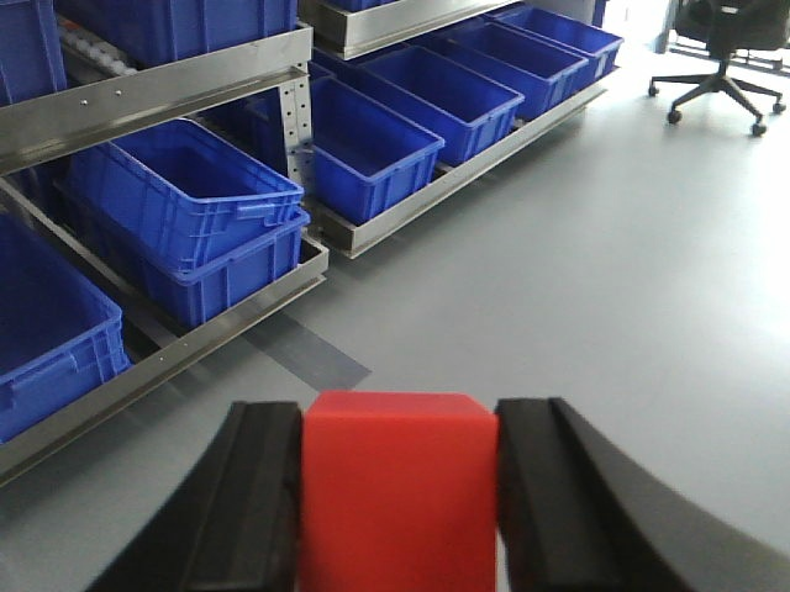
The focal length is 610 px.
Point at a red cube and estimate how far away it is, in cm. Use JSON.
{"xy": [399, 465], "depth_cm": 10.1}
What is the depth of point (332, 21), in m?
1.363
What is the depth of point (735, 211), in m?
2.181
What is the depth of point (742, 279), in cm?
185.1
